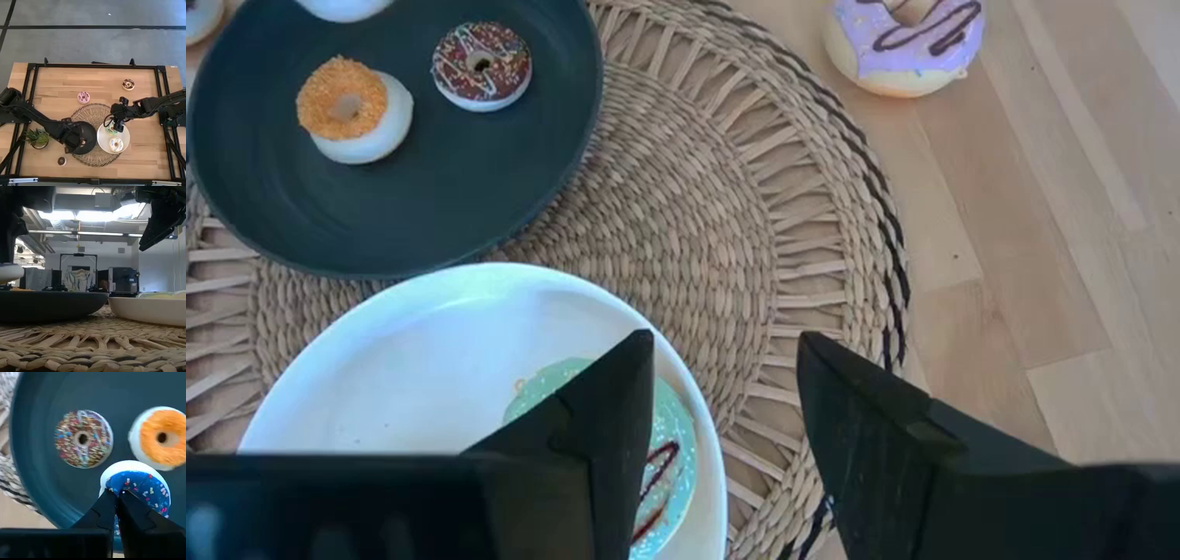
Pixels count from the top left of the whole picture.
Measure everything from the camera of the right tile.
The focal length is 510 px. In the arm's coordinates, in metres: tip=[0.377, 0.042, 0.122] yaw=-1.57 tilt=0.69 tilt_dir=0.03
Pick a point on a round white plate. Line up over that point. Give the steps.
Round white plate: pixel (387, 350)
Going straight down, the gripper lands at: (713, 405)
Gap right in the image ≈ -0.147 m
Gap up in the image ≈ 0.023 m
Image right, in the arm's axes = (cos(yaw), sin(yaw)) = (cos(-1.57), sin(-1.57)) = (0.001, -1.000)
Image up, in the arm's axes = (-sin(yaw), cos(yaw)) = (1.000, 0.001)
Move = gap right × image right + gap up × image up = -0.147 × (0.001, -1.000) + 0.023 × (1.000, 0.001) = (0.023, 0.147) m
New position = tip + move = (0.377, 0.042) + (0.023, 0.147) = (0.400, 0.189) m
Length of the move = √(0.023² + 0.147²) = 0.149 m
Already lined up (within 0.02 m)? 0.149 ≥ 0.02, so no
